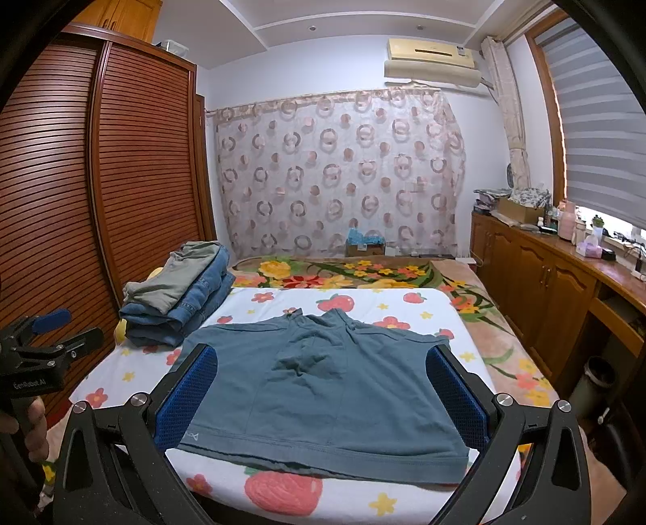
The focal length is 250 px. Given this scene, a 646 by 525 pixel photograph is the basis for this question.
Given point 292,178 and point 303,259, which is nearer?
point 303,259

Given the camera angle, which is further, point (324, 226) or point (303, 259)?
point (324, 226)

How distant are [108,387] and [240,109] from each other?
8.851ft

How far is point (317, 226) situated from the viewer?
2447 millimetres

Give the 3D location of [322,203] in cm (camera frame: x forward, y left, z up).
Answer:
(236.2, -6.2, 73.2)

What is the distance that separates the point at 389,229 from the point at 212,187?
1789 mm

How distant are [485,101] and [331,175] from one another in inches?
68.31

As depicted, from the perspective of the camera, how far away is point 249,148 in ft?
7.452

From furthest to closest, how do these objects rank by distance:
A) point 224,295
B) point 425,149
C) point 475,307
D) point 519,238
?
point 425,149 → point 519,238 → point 475,307 → point 224,295

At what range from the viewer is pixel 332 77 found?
189.8 centimetres

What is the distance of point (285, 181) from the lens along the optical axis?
7.682ft

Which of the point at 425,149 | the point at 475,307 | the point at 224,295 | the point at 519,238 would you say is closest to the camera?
the point at 224,295

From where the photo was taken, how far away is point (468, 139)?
1870 millimetres

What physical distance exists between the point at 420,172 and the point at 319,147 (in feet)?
3.081

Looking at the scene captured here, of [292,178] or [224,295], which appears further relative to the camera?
[292,178]

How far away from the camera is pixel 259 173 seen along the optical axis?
2.354 meters

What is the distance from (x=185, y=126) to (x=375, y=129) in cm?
163.5

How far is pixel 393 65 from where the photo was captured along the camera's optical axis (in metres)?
1.593

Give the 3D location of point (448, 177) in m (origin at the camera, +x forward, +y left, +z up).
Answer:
(2.050, -1.191, 0.950)

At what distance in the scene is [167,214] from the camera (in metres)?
1.088

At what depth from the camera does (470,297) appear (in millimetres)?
907

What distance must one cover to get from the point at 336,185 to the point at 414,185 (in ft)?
2.293

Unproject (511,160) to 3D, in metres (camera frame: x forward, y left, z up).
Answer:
(1.645, -1.691, 1.067)
